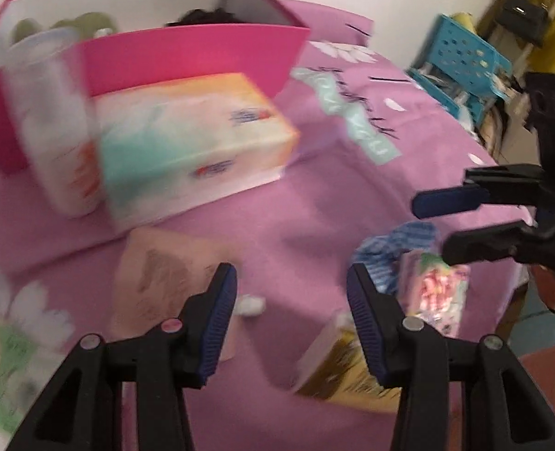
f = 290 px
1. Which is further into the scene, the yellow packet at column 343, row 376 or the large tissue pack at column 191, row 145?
the large tissue pack
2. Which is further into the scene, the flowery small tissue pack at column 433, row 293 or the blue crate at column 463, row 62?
the blue crate
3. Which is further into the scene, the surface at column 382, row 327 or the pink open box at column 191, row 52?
the pink open box at column 191, row 52
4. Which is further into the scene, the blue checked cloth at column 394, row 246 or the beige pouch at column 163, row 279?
the blue checked cloth
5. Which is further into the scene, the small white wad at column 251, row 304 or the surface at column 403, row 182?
the surface at column 403, row 182
